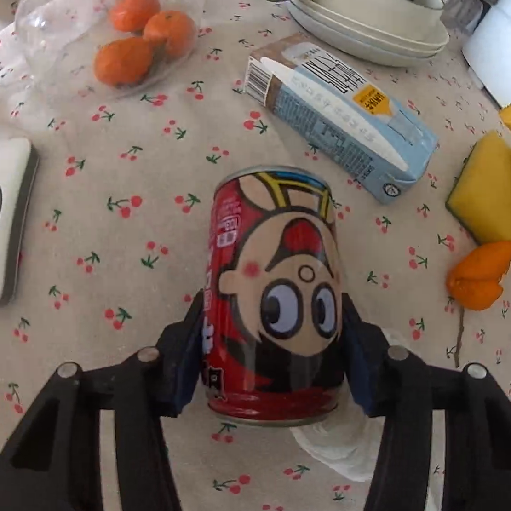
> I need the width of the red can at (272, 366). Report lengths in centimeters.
roughly 4.7cm
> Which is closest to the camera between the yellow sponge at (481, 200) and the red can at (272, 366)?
the red can
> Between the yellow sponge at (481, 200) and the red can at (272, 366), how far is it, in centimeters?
roughly 17.5cm
